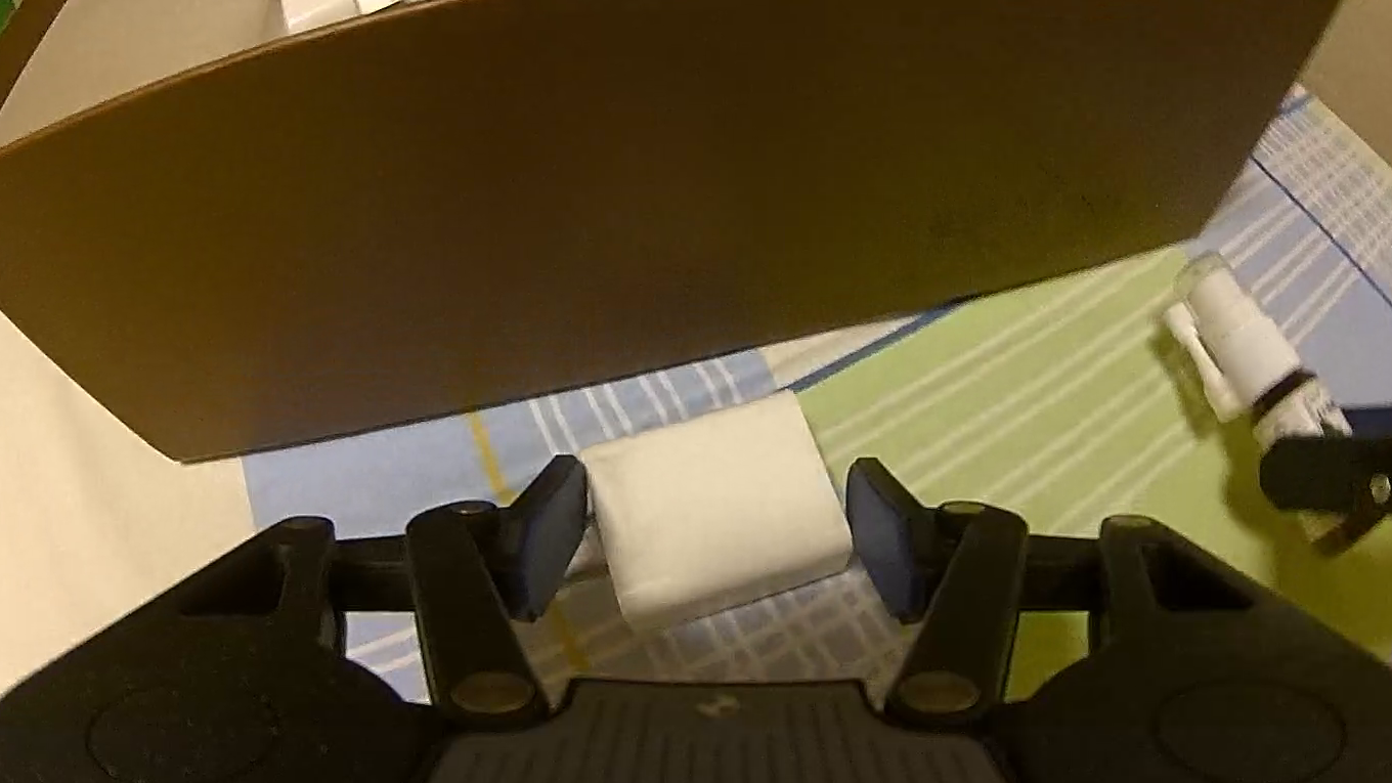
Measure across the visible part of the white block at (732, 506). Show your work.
Actual size ≈ 4.9 cm
Edges: (603, 544), (829, 479)
Size in the image = √((829 − 603)² + (544 − 479)²) = 235 px
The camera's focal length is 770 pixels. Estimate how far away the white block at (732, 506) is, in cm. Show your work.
Distance from the camera = focal length × actual size / size in the image = 770 × 4.9 / 235 = 16.1 cm
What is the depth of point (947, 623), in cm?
7.2
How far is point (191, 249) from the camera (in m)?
0.119
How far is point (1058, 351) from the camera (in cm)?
20.4
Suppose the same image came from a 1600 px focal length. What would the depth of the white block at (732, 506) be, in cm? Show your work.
Distance from the camera = focal length × actual size / size in the image = 1600 × 4.9 / 235 = 33.4 cm
